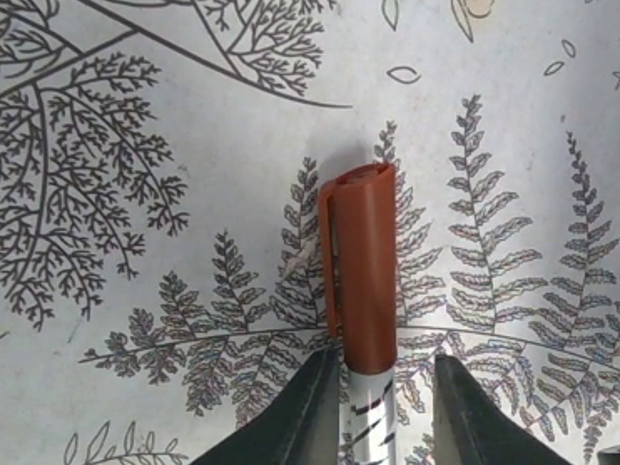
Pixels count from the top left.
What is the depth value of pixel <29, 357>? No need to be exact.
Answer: 13 cm
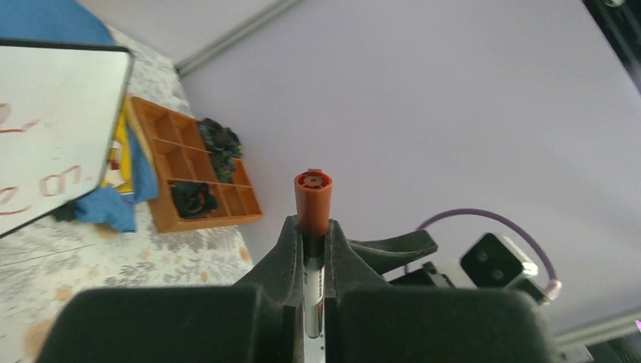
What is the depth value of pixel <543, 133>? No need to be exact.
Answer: 72 cm
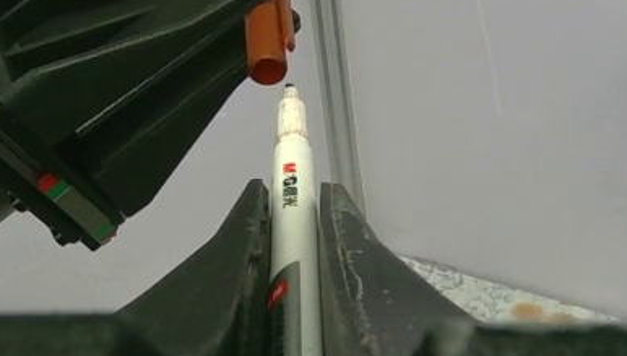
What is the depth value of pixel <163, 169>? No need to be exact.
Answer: 22 cm
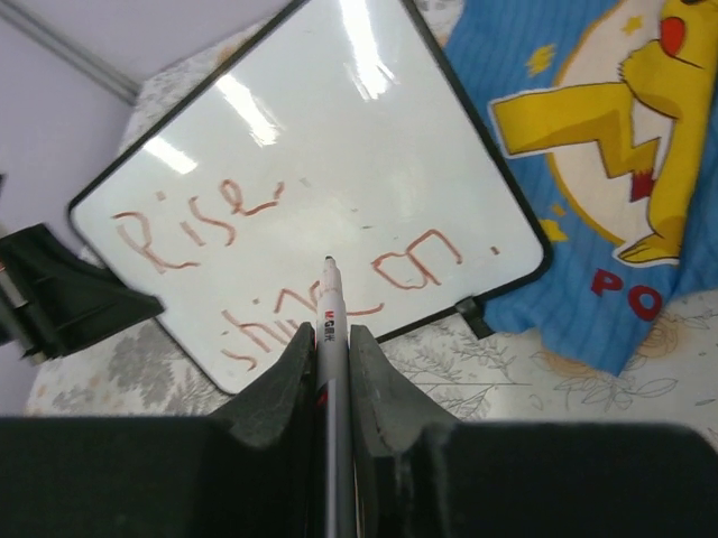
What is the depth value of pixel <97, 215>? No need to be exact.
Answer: 35 cm
